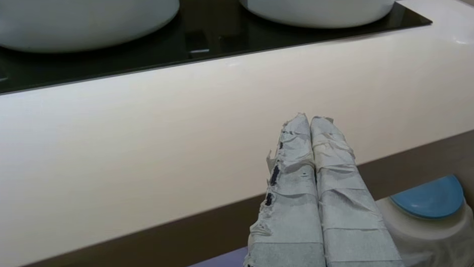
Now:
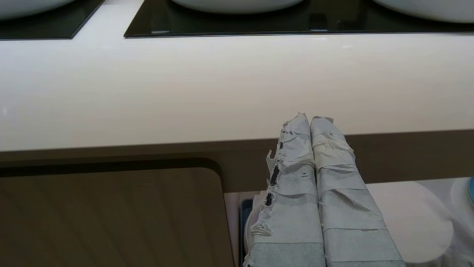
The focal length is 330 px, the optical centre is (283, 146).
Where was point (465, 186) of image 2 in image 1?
hidden
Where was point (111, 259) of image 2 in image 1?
out of view
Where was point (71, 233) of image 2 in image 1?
out of view
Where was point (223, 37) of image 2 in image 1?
[67, 85]
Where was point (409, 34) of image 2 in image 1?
[294, 48]
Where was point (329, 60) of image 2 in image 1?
[206, 96]
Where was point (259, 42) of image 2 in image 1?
[117, 84]
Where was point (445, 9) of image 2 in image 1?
[326, 16]
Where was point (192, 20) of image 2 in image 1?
[25, 66]
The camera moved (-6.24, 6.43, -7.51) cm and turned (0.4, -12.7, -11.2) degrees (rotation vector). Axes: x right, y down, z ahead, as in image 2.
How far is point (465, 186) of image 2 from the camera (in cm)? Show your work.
Match in image 1: hidden, so can't triangulate
Depth ~ 88.0 cm
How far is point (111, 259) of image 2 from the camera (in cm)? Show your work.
Match in image 1: out of view, so can't triangulate
Depth ~ 49.7 cm
